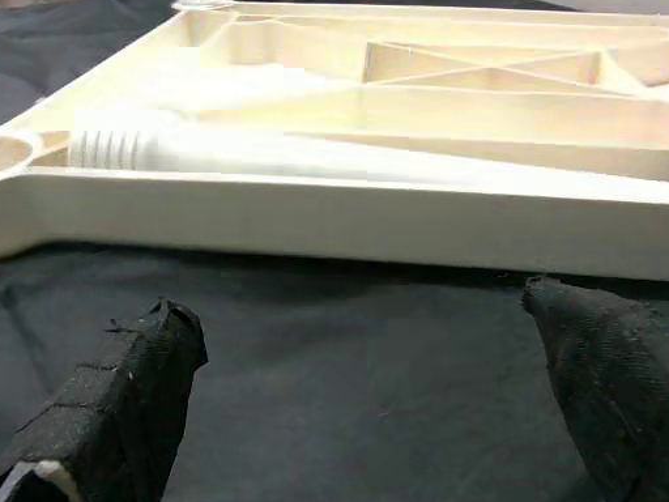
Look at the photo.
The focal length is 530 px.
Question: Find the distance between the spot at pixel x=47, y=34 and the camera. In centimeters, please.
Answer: 52.2 centimeters

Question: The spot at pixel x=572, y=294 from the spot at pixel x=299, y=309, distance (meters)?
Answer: 0.130 meters

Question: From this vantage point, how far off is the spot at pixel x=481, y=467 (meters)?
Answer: 0.157 meters

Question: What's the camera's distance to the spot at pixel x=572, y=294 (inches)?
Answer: 3.6 inches

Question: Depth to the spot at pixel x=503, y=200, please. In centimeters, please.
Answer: 19.6 centimeters

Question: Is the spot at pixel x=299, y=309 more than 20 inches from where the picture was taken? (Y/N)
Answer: N

